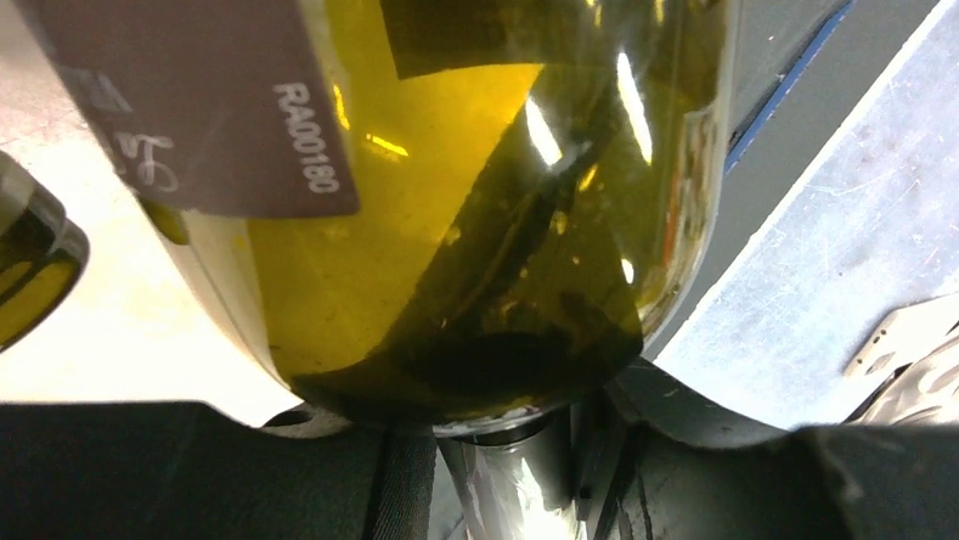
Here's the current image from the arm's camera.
> Should the operator aim the camera further right or left to frame the label seen at (173, 40) in the middle?
[A] right
[B] left
[B]
> If you extend the line from the label seen at (173, 40) through the wine bottle seen at (480, 95) beyond the wine bottle seen at (480, 95), does it keep heading right or left horizontally?
[A] left
[B] right
[B]
